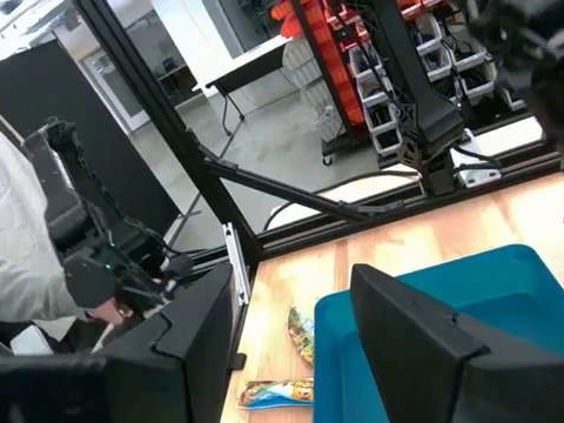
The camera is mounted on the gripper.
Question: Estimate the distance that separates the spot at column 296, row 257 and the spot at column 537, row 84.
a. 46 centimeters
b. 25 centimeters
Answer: a.

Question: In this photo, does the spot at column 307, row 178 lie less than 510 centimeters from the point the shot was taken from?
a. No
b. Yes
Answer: b.

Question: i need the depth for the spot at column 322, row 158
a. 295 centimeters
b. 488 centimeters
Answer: a.

